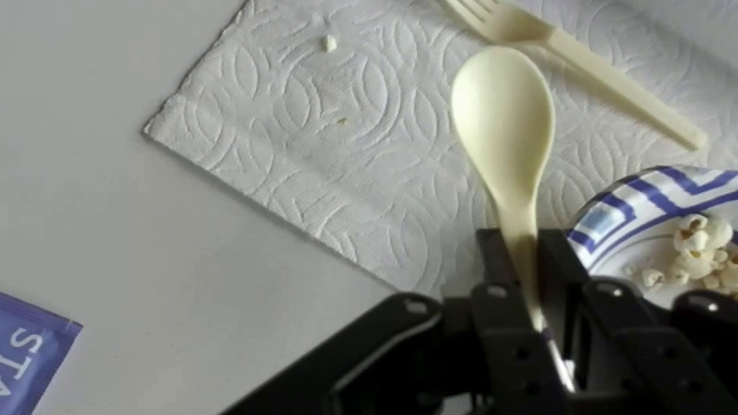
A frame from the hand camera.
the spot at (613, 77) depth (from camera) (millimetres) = 256
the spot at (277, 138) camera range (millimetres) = 254
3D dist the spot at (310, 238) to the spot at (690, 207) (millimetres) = 158
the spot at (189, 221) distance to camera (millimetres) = 246
